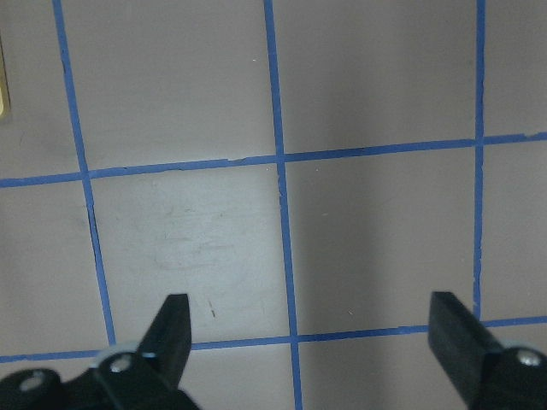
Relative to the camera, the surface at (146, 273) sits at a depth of 0.51 m.
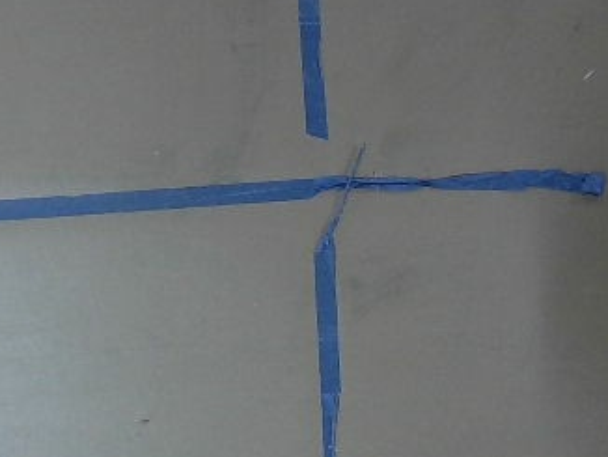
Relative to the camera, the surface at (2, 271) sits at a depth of 0.41 m.
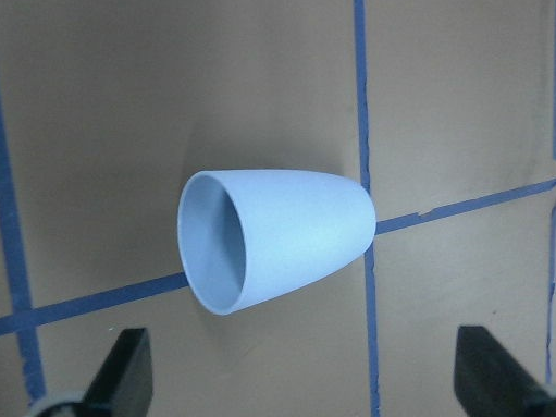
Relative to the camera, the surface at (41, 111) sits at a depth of 0.26 m.
